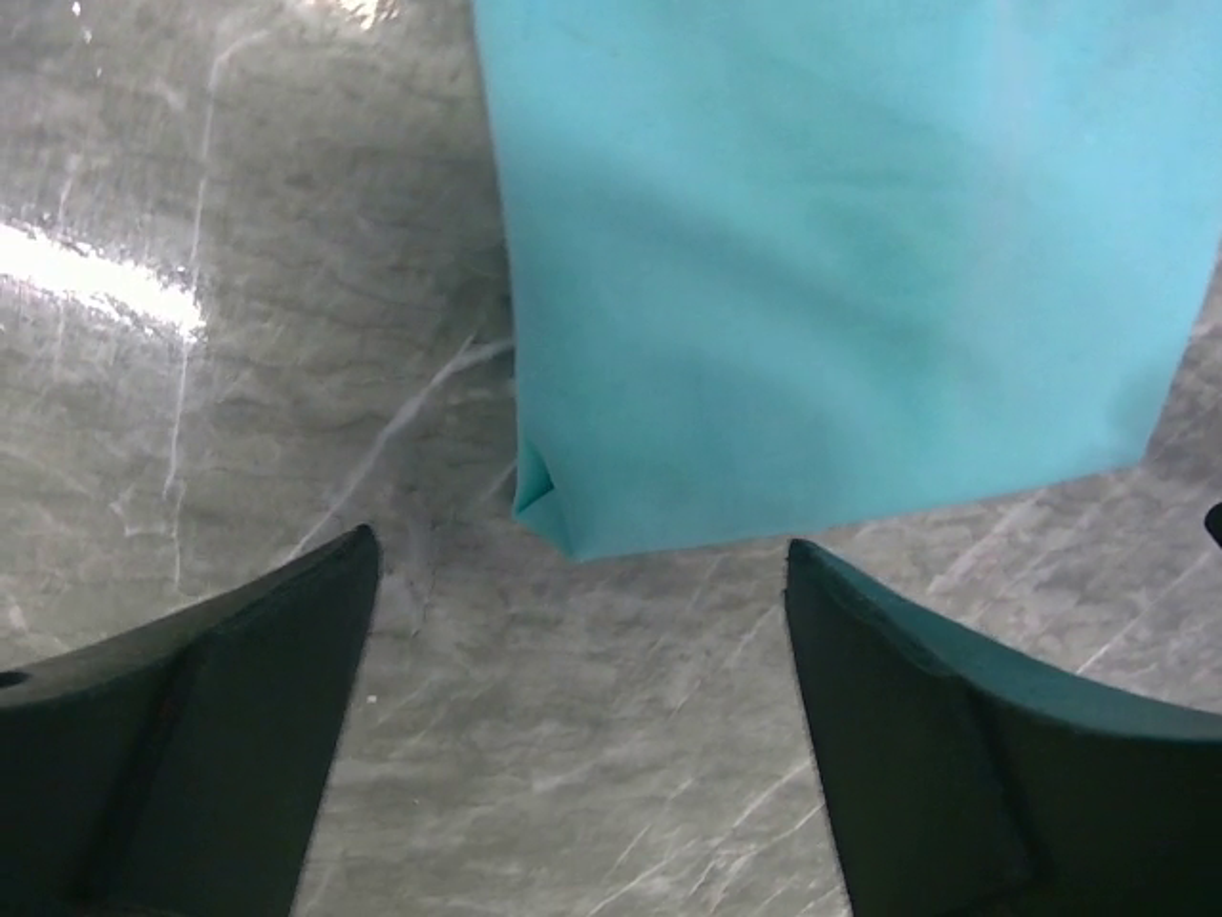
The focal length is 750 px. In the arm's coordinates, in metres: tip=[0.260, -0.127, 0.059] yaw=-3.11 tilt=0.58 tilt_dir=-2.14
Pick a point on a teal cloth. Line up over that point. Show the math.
Teal cloth: at (863, 258)
Spot straight below the gripper: (524, 465)
Offset right in the image ≈ 0.084 m
Offset up in the image ≈ 0.049 m
Image right, in the arm's axes = (cos(yaw), sin(yaw)) = (cos(-3.11), sin(-3.11)) = (-1.000, -0.032)
Image up, in the arm's axes = (-sin(yaw), cos(yaw)) = (0.032, -1.000)
Move = offset right × image right + offset up × image up = 0.084 × (-1.000, -0.032) + 0.049 × (0.032, -1.000) = (-0.082, -0.052) m
Goal = tip + move = (0.260, -0.127) + (-0.082, -0.052) = (0.178, -0.179) m
Length of the move = √((-0.082)² + (-0.052)²) = 0.097 m
Lined up before moving (within 0.02 m)? 0.097 ≥ 0.02, so no
